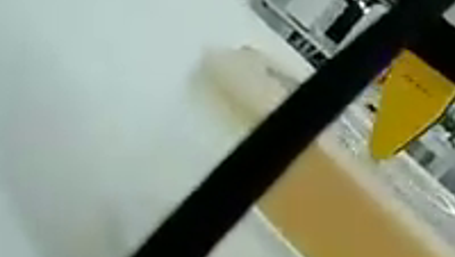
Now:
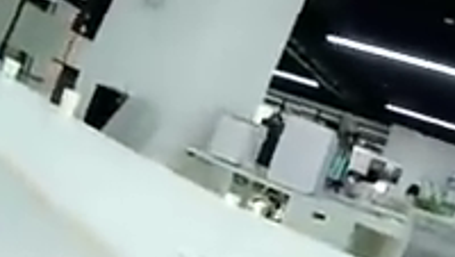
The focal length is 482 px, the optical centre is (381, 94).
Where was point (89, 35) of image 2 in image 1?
out of view
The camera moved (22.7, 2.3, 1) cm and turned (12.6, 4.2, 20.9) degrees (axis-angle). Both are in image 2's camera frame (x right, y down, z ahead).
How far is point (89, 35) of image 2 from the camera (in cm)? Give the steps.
Same point in image 1: out of view, so can't triangulate
Depth by eye ≈ 346.6 cm
